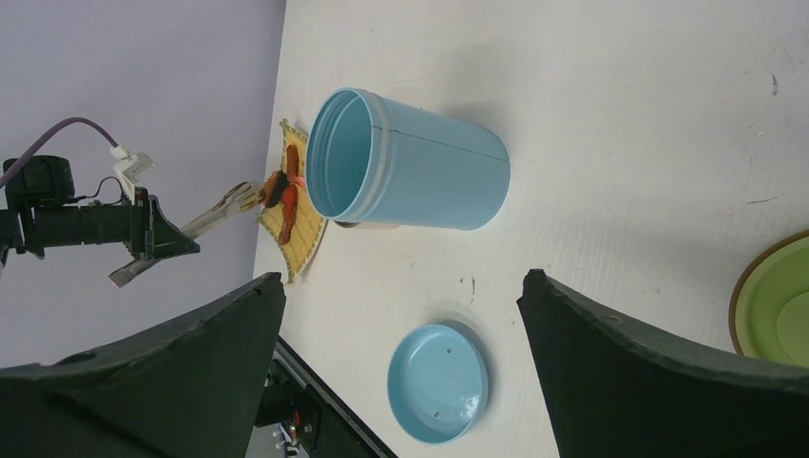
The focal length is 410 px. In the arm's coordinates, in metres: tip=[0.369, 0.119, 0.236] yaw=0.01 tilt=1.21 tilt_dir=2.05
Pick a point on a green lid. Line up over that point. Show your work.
Green lid: pixel (771, 295)
Where the gripper would land: (645, 278)
Offset right in the picture ≈ 0.067 m
Offset up in the picture ≈ -0.010 m
Picture right, in the arm's axes = (cos(yaw), sin(yaw)) = (cos(0.01), sin(0.01)) = (1.000, 0.010)
Picture up, in the arm's axes = (-sin(yaw), cos(yaw)) = (-0.010, 1.000)
Move = offset right × picture right + offset up × picture up = 0.067 × (1.000, 0.010) + (-0.010) × (-0.010, 1.000) = (0.067, -0.009) m
Goal = tip + move = (0.369, 0.119) + (0.067, -0.009) = (0.436, 0.110) m
Length of the move = √(0.067² + (-0.009)²) = 0.068 m
Lined up before the move (within 0.02 m)? 0.068 ≥ 0.02, so no
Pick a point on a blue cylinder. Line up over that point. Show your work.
Blue cylinder: pixel (408, 167)
Where the gripper would land: (645, 278)
Offset right in the picture ≈ -0.115 m
Offset up in the picture ≈ 0.084 m
Picture right, in the arm's axes = (cos(yaw), sin(yaw)) = (cos(0.01), sin(0.01)) = (1.000, 0.010)
Picture up, in the arm's axes = (-sin(yaw), cos(yaw)) = (-0.010, 1.000)
Move = offset right × picture right + offset up × picture up = -0.115 × (1.000, 0.010) + 0.084 × (-0.010, 1.000) = (-0.116, 0.083) m
Goal = tip + move = (0.369, 0.119) + (-0.116, 0.083) = (0.253, 0.202) m
Length of the move = √((-0.116)² + 0.083²) = 0.143 m
Lined up before the move (within 0.02 m)? 0.143 ≥ 0.02, so no
